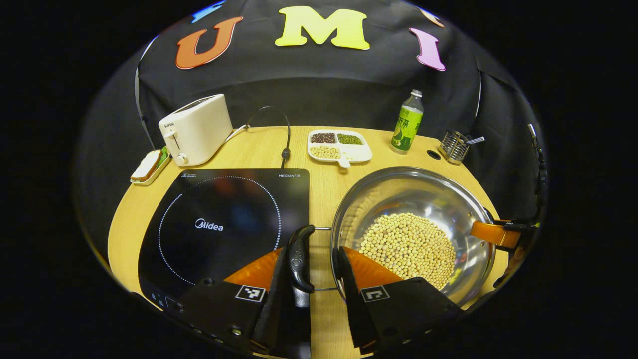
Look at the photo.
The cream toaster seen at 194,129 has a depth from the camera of 0.255 m.
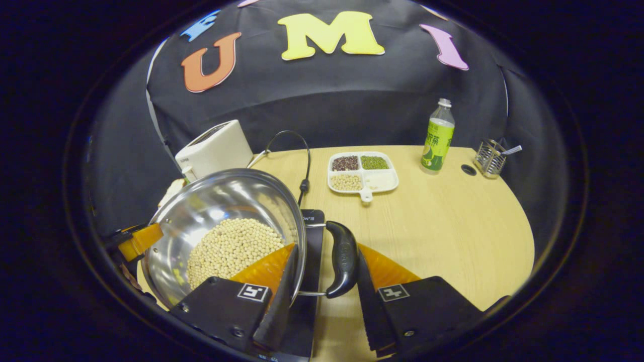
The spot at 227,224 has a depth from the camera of 0.226 m.
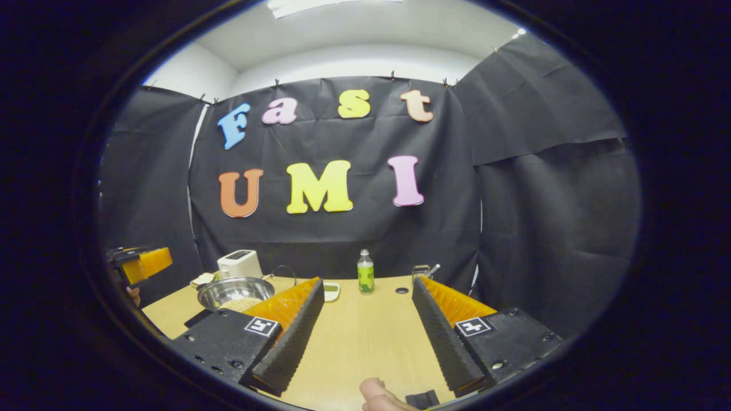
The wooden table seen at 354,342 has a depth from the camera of 0.373 m.
